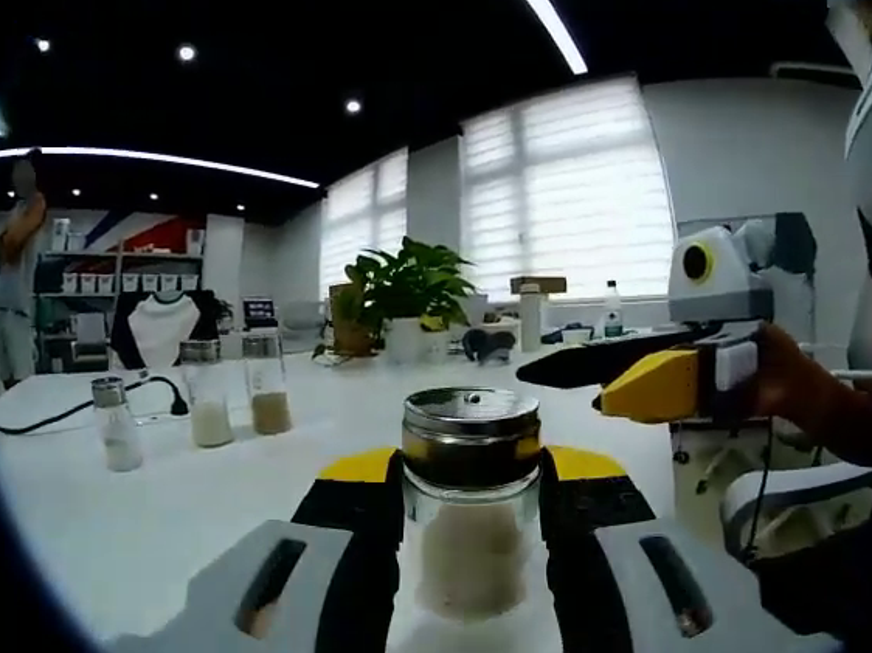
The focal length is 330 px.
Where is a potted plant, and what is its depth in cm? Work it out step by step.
Pixel: (413, 284)
Endpoints: (366, 326), (457, 254)
Span in pixels = sqrt((457 - 366)^2 + (326 - 254)^2) = 116 px
Physical span: about 33.8 cm
Distance from the camera = focal length * physical span / span in pixels = 330 * 33.8 / 116 = 96.2 cm
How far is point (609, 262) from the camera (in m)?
2.175
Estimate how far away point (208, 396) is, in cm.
26.6
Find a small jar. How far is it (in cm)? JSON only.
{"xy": [262, 348], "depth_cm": 33.8}
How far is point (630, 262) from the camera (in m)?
2.082
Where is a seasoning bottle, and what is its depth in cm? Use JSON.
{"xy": [204, 369], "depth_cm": 26.6}
